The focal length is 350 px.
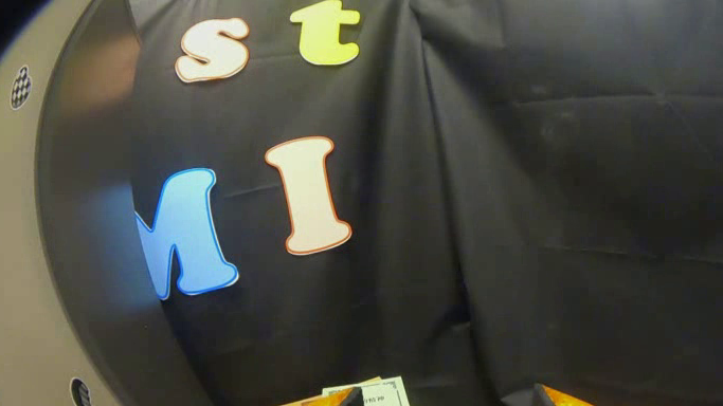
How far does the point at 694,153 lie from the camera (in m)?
0.39

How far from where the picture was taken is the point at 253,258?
77.2 cm

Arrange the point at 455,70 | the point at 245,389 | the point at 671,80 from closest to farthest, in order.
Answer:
1. the point at 671,80
2. the point at 245,389
3. the point at 455,70

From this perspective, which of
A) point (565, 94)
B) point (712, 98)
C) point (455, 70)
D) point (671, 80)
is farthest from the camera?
point (455, 70)

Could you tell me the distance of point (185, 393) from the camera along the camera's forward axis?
433mm

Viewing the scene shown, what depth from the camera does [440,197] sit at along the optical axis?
84.7 centimetres

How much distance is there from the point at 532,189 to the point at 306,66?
686mm

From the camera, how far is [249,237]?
77.2 centimetres

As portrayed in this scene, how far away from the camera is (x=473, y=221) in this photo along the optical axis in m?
0.77

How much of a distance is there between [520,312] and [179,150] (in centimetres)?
90.6

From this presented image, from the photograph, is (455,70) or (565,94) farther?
(455,70)

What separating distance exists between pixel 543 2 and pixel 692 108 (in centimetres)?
47.0

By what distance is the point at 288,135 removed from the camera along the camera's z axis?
832 millimetres

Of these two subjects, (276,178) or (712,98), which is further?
(276,178)

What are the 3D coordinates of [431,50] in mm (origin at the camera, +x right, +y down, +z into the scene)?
(175, -524, 910)

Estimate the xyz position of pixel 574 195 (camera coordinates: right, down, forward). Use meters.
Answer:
(0.433, -0.032, 0.603)

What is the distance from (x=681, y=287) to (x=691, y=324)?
92 millimetres

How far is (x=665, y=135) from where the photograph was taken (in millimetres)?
439

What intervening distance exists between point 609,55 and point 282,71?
0.77 metres

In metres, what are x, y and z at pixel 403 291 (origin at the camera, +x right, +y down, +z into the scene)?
(0.107, 0.262, 0.857)

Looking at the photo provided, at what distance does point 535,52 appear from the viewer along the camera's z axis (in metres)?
0.66

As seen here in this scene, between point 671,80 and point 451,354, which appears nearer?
point 671,80

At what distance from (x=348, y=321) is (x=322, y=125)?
1.915 ft
